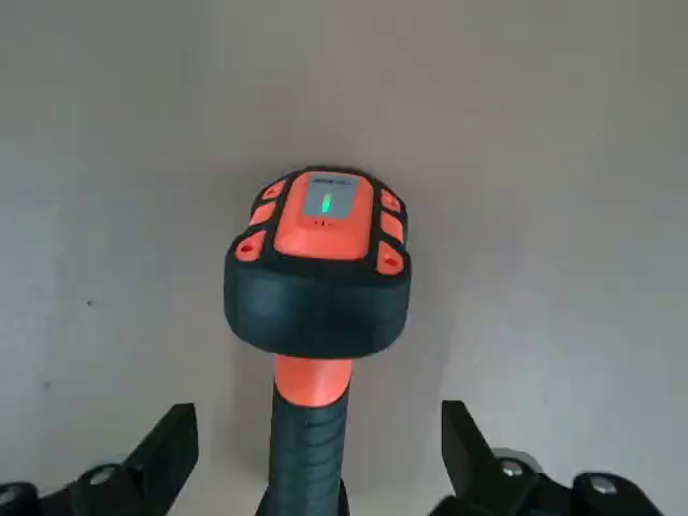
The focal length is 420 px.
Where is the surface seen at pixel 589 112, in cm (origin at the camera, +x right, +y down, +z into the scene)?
(12.2, -7.4, 20.7)

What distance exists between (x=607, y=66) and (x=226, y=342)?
0.242 metres

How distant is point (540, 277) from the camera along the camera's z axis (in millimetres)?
219

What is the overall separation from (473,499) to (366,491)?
6.76 inches

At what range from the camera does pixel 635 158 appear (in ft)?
0.687

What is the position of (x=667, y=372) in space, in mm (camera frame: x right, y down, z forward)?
(175, 61, 225)

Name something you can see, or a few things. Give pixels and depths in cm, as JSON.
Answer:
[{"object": "barcode scanner", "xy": [324, 270], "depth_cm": 13.7}]

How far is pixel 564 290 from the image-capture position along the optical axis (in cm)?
22.0

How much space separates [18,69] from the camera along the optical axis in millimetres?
210

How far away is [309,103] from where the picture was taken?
8.24 inches

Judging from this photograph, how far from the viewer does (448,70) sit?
0.675 ft

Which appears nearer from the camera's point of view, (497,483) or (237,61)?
(497,483)

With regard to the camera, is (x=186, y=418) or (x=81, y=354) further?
(x=81, y=354)

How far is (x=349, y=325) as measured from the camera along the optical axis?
13.5 centimetres

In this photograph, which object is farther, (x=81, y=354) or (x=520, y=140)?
(x=81, y=354)

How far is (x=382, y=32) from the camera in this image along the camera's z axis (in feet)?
0.669

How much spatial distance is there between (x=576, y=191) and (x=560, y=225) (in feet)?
0.061

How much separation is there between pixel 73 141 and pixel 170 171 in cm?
5.3
